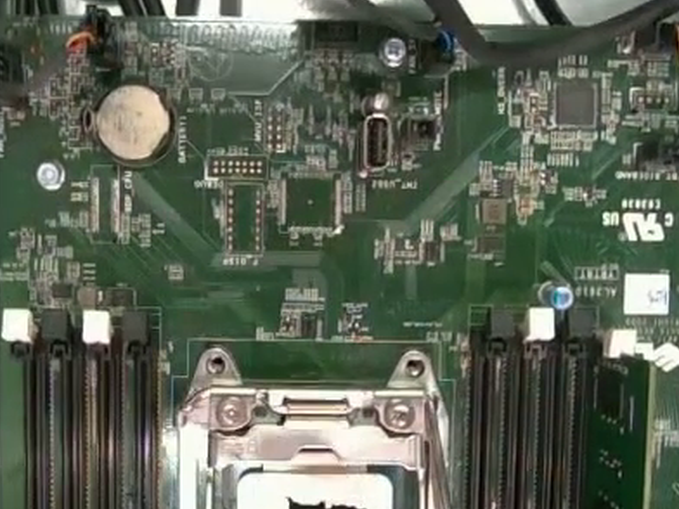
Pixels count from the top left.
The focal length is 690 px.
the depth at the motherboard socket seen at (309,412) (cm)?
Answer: 19.0
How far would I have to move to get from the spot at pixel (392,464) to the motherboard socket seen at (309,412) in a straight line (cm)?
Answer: 2.8
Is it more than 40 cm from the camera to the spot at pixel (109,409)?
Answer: No
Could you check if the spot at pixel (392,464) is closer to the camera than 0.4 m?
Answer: Yes
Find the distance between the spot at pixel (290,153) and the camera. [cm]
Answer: 19.4
